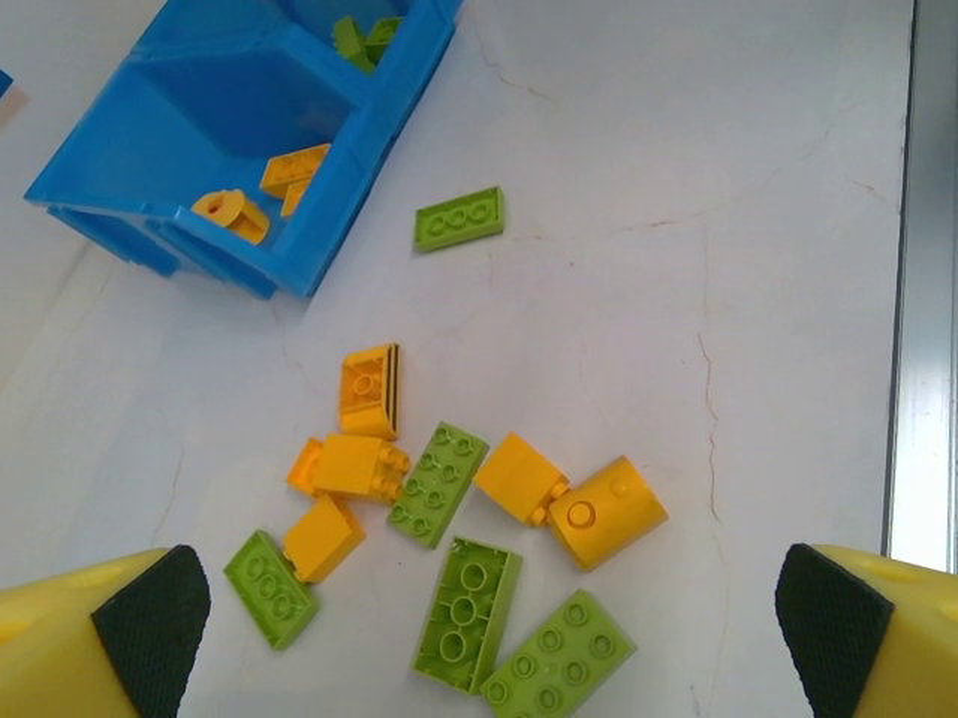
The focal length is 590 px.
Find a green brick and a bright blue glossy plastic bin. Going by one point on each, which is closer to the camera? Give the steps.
Green brick: pixel (464, 628), depth ≈ 27.2 cm
Bright blue glossy plastic bin: pixel (228, 86), depth ≈ 46.2 cm
Compare the depths: 27.2 < 46.2
Closer: green brick
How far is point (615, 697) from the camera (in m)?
0.25
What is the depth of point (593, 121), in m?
0.41
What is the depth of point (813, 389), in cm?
27.5
